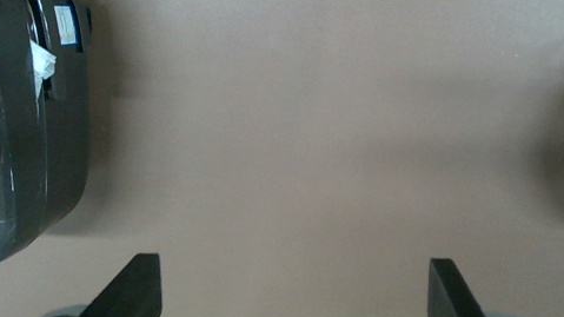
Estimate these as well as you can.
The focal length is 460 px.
the cooker at pixel (4,93) left or right of hand = Left
fingers-to-cooker at pixel (4,93) vertical offset, gripper frame = Up 0.053 m
axial distance tip to the cooker at pixel (4,93) = 0.284 m
